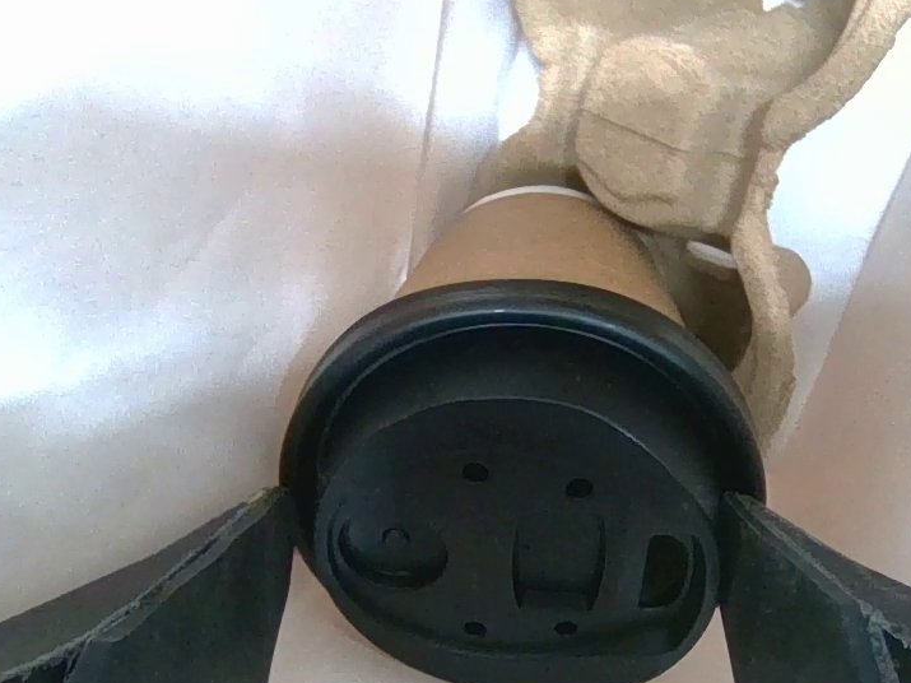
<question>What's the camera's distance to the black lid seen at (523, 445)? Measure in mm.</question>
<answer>128 millimetres</answer>
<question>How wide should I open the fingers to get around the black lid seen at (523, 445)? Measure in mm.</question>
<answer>76 millimetres</answer>
